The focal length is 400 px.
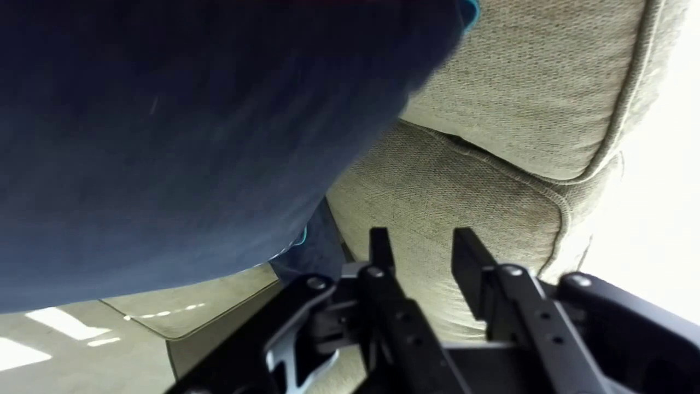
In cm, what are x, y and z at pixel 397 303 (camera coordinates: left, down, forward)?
(-1.1, 2.6, 10.1)

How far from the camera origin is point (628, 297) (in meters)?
0.111

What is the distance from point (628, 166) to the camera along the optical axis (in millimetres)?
436

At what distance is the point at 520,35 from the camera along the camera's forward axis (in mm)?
286

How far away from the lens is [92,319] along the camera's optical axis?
60.86 inches

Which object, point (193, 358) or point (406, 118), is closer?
point (406, 118)

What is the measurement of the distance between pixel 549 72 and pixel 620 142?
0.346ft

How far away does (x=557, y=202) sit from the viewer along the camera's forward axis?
0.414 m

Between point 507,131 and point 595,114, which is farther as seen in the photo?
point 507,131

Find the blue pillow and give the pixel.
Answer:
(163,163)

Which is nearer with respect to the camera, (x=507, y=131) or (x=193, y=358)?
(x=507, y=131)

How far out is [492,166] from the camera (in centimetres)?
44.5

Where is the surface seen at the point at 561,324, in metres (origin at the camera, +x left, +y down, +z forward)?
(-0.048, 0.029, 0.093)

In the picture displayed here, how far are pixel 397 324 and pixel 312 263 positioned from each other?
28.59 inches

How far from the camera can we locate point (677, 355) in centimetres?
9.4

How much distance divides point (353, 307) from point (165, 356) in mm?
2117

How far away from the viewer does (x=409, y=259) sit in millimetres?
617

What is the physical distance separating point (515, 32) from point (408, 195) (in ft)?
0.873
